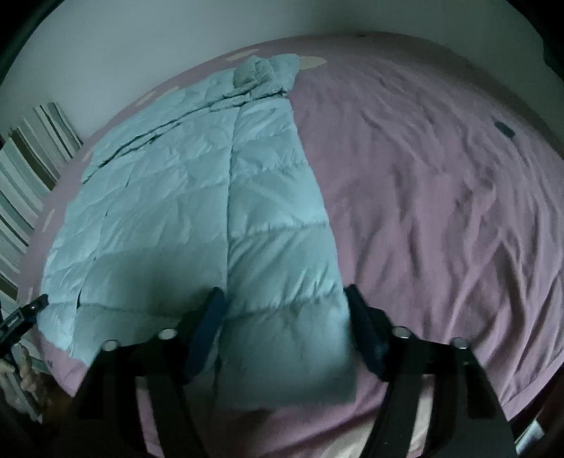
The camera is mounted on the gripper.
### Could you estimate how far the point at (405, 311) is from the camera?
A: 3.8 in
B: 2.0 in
A

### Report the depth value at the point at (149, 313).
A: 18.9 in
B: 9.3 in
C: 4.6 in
C

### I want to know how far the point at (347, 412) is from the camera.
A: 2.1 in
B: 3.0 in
B

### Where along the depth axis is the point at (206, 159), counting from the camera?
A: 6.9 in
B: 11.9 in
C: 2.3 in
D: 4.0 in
A

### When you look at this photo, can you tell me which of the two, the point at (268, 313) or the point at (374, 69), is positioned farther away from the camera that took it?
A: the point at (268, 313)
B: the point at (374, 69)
B

